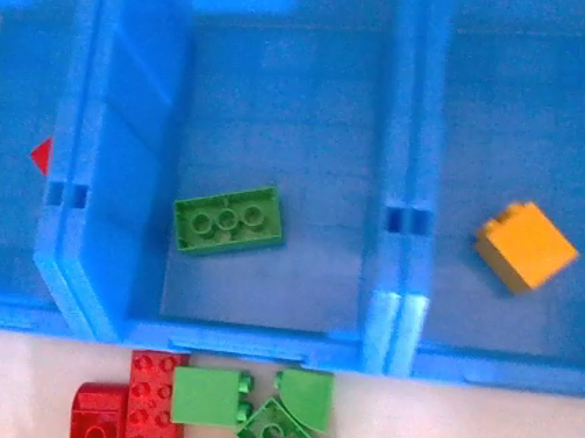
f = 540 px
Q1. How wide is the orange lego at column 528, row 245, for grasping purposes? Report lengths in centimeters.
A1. 4.1

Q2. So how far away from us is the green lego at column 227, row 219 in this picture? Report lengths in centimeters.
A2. 33.1

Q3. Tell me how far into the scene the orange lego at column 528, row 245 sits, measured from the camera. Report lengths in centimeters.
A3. 28.7

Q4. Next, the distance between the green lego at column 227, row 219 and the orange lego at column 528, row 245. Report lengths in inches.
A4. 6.8

